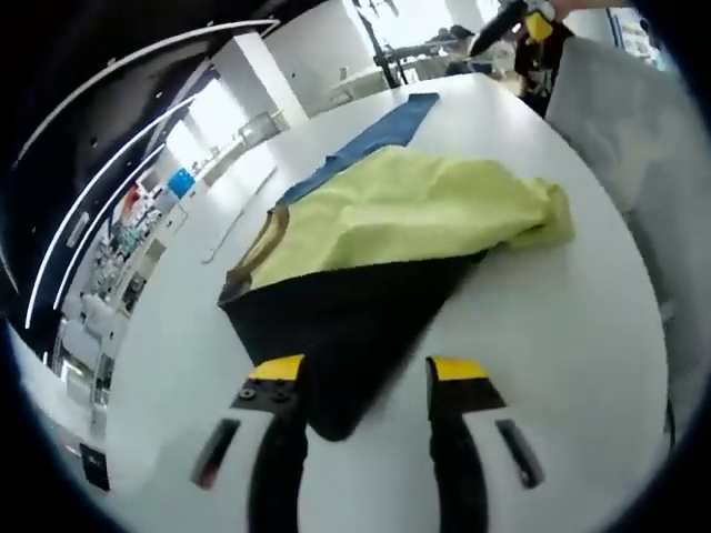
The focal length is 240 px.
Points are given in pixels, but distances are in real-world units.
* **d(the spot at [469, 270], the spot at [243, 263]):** 27.0 cm
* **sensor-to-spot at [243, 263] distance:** 28.5 cm
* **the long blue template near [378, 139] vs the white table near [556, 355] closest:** the white table
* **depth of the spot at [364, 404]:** 13.0 cm
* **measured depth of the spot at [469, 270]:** 15.9 cm
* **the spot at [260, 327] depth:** 18.7 cm
